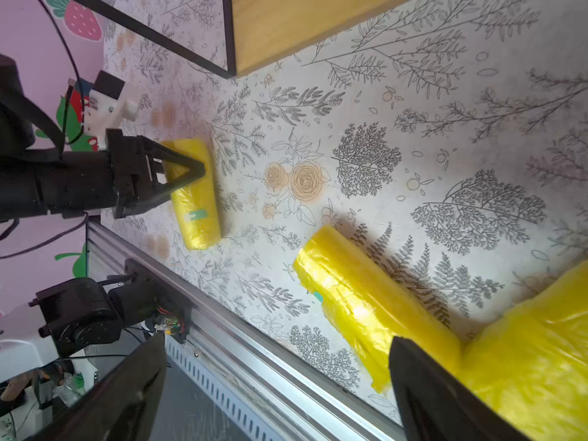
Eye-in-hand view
Along the viewing direction, how far away is the point at 115,138 in centimetres? Round it.
Answer:
23
Along the viewing direction, how far away is the point at 468,212 in centimetres? Round it.
Answer:
20
Along the viewing direction, how far away is the point at 507,145 in centimetres? Round it.
Answer:
18
Along the viewing direction, how far away is the point at 380,278 in centimetres? Round it.
Answer:
20
